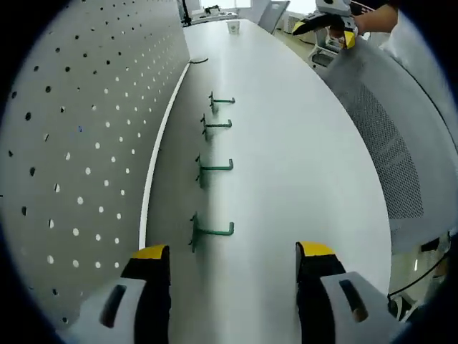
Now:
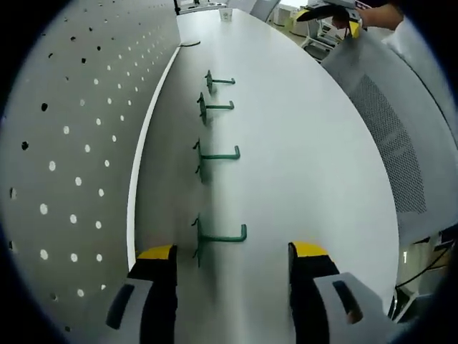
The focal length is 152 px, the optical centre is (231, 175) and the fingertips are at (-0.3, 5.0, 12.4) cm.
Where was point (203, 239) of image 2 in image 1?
[198, 231]
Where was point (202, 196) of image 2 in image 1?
[201, 199]
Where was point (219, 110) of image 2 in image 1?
[218, 128]
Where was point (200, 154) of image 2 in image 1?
[200, 166]
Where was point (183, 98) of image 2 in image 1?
[190, 116]
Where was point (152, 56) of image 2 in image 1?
[163, 77]
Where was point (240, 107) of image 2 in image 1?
[240, 122]
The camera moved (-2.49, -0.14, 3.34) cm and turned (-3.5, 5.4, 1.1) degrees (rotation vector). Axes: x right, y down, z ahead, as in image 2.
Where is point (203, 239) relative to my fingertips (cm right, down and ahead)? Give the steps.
In image 1: (198, 231)
Lens distortion: too large to triangulate
Depth by eye ≈ 12.3 cm
Right of the camera ≈ -2.4 cm
Down from the camera ≈ 5.5 cm
Offset = (right, down, depth) - fingertips = (-2.4, 5.5, 12.3) - (-0.3, 5.0, 12.4) = (-2.1, 0.5, -0.1) cm
Is that point where the fingertips would close? maybe
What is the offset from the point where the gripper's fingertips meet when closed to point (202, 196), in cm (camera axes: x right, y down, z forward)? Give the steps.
In image 1: (201, 199)
Lens distortion: small
Corrected for the turn = (201, 199) rotated by (3.5, -5.4, -1.1) degrees = (186, 191)
Shift in x = 186 - 202 = -16 px
Pixels from centre = 186 - 231 = -45 px
Depth = (focal length · move right - pixels from centre · move ahead) / shift = (152 · (-2.49) - (-45) · 3.34) / (-16) = (-378.48 - (-150.3)) / (-16) = -228.18 / (-16) = 14.3 cm
Right of the camera = (x - centre x) · depth / focal length = (202 - 231) · 14.3 / 152 = -2.7 cm
Down from the camera = (y - centre y) · depth / focal length = (196 - 175) · 14.3 / 152 = 2.0 cm
Offset = (right, down, depth) - fingertips = (-2.7, 2.0, 14.3) - (-0.3, 5.0, 12.4) = (-2.4, -3.0, 1.9) cm
Is that point where the fingertips would close? no
